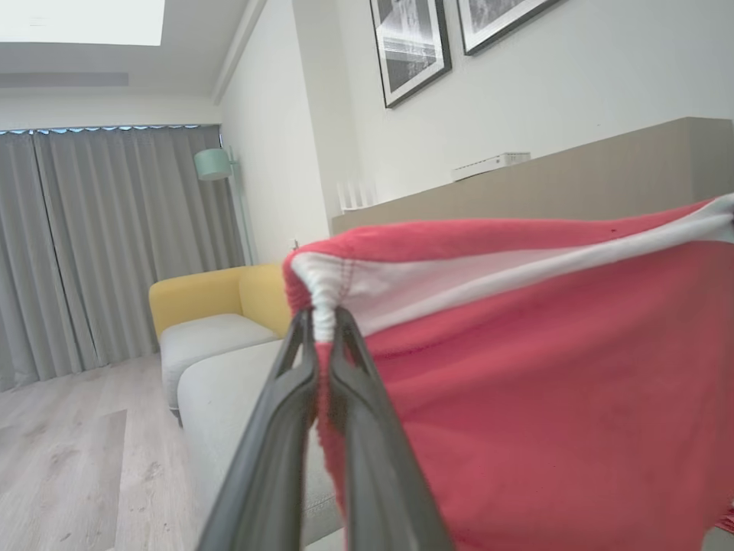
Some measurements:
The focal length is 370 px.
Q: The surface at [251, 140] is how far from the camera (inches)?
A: 111.6
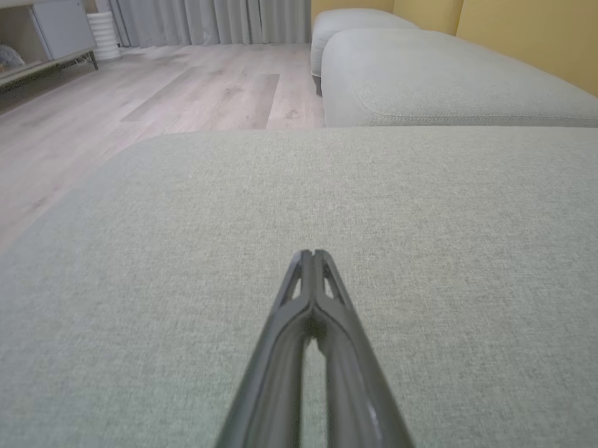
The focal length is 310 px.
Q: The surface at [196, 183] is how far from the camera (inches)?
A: 11.7
